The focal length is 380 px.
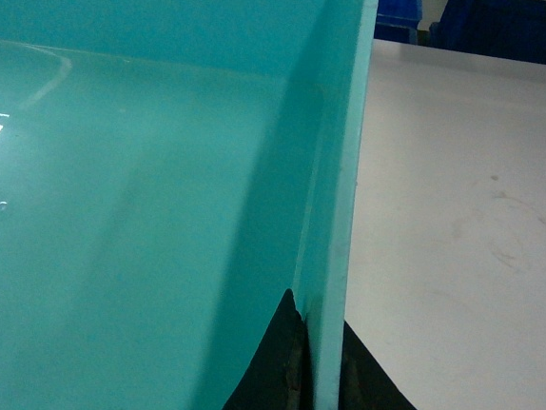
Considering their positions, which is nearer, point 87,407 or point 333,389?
point 333,389

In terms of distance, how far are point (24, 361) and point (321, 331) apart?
0.146 metres

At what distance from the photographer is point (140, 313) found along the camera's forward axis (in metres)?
0.165

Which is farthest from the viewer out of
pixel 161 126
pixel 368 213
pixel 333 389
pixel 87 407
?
pixel 368 213

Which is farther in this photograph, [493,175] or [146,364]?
[493,175]

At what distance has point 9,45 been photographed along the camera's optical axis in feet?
0.760

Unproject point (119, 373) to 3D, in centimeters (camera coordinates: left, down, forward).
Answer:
(6.3, 6.9, 15.5)

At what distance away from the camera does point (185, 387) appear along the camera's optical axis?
0.153 m

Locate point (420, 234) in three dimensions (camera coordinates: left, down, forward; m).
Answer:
(-0.111, 0.022, 0.289)

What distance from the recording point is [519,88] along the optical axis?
381 millimetres

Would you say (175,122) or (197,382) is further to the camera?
(175,122)

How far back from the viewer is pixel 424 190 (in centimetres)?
31.2

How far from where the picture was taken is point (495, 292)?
266 mm

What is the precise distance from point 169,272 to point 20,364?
7.0 cm

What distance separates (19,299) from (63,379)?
0.139ft

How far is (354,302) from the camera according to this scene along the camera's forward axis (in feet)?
0.841

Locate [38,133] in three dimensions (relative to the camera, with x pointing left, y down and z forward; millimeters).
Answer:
(127, -39, 206)

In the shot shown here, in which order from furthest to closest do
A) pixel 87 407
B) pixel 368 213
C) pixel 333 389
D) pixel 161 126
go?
1. pixel 368 213
2. pixel 161 126
3. pixel 87 407
4. pixel 333 389

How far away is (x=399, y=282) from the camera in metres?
0.267

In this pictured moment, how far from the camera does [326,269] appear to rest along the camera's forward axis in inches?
3.18

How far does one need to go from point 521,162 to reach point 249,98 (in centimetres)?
25.6

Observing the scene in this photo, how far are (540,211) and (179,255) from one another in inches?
11.32

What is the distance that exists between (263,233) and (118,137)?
0.096 m
